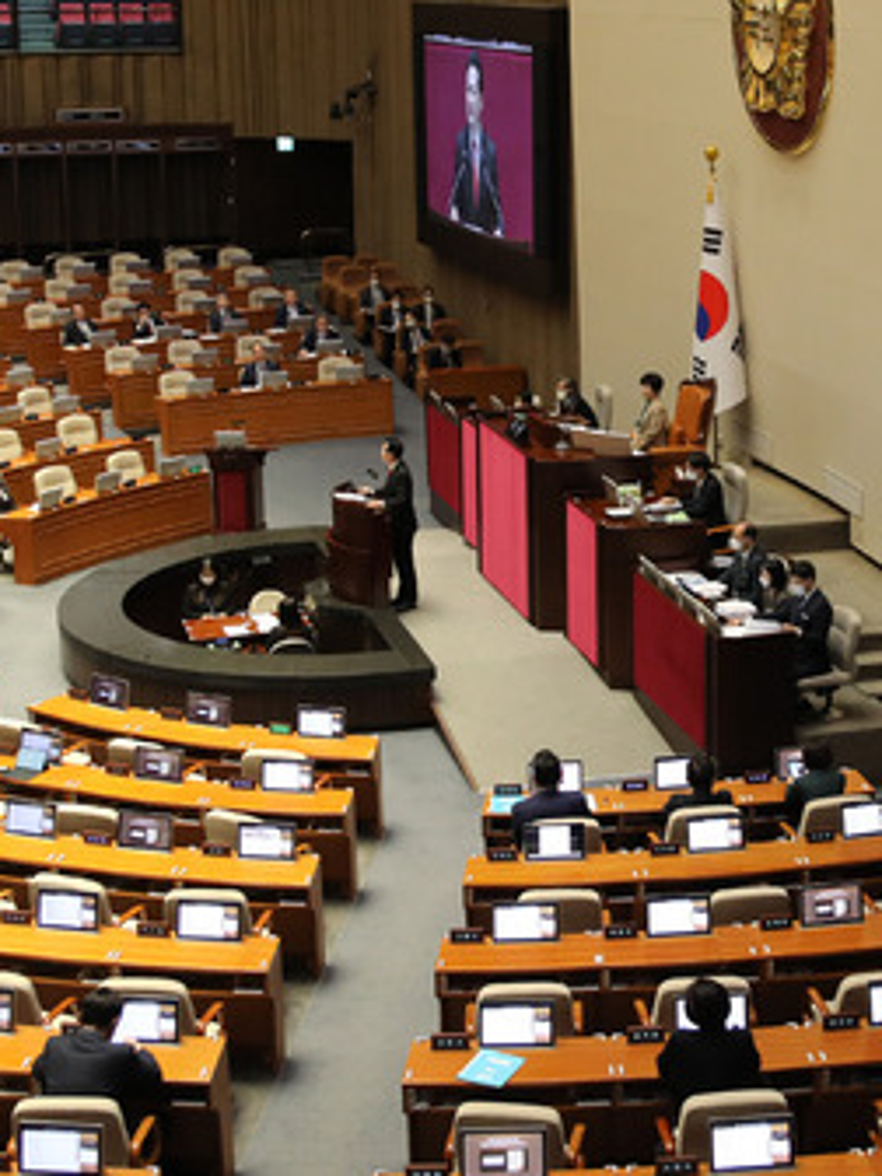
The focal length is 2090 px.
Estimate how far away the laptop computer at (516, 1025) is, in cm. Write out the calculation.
Edge pixels: (478, 1025), (555, 1025)
Real size ≈ 31.5 cm
Size in the image = 555 − 478 = 77 px
Distance from the camera = focal length × real size ÷ size in the image = 2090 × 31.5 ÷ 77 = 855.0 cm
